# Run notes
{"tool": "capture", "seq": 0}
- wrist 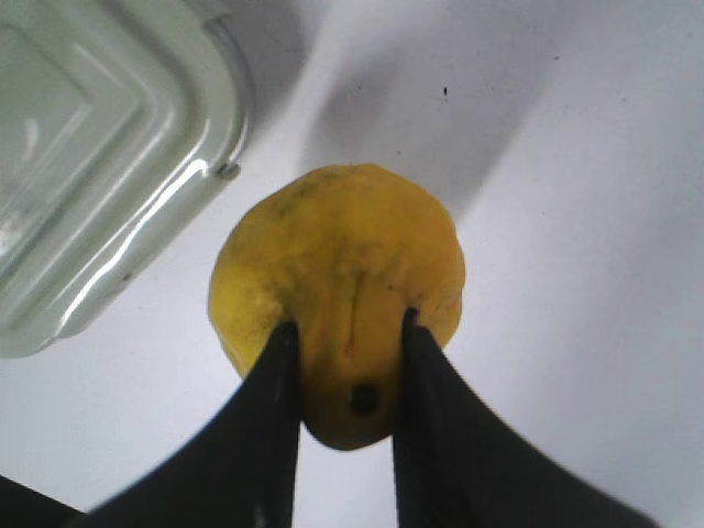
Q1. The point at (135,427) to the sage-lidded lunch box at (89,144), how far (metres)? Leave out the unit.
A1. 0.170

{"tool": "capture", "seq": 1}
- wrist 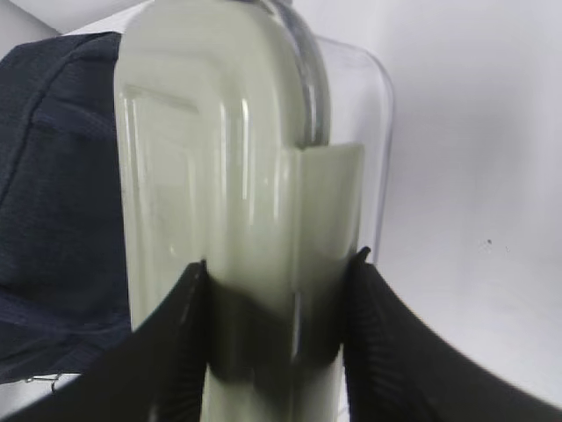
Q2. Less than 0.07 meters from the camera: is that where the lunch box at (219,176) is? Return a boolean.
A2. false

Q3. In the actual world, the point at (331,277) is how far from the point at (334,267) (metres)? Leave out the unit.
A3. 0.002

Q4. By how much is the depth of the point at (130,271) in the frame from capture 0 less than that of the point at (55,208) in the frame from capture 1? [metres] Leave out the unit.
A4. 0.093

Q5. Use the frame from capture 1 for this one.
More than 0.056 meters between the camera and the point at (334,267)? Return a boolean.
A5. true

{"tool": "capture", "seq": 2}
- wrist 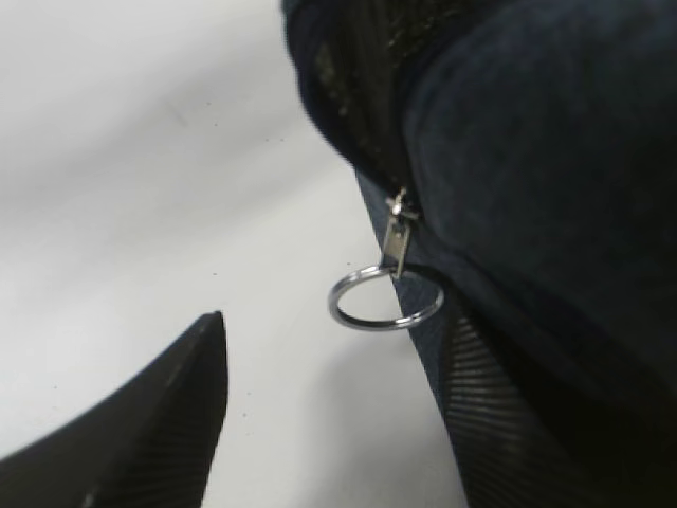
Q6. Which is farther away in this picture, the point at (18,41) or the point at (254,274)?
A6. point at (18,41)

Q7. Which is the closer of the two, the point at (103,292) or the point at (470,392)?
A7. point at (470,392)

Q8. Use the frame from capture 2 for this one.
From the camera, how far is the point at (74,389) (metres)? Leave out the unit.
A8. 0.214

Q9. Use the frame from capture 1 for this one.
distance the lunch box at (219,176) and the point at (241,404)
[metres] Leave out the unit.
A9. 0.055

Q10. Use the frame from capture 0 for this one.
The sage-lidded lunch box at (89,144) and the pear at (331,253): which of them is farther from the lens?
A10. sage-lidded lunch box

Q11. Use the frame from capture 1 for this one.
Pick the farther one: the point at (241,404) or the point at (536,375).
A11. point at (536,375)

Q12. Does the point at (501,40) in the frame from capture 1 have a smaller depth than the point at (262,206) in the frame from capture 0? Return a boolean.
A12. false

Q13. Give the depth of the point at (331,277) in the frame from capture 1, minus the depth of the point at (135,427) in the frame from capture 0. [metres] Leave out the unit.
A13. -0.167

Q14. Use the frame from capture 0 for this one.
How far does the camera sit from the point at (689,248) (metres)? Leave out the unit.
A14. 0.205

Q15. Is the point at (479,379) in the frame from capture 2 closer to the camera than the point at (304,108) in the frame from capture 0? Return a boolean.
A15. true

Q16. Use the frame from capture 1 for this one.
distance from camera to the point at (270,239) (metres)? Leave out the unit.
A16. 0.093

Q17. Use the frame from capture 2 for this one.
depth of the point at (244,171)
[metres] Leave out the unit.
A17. 0.267

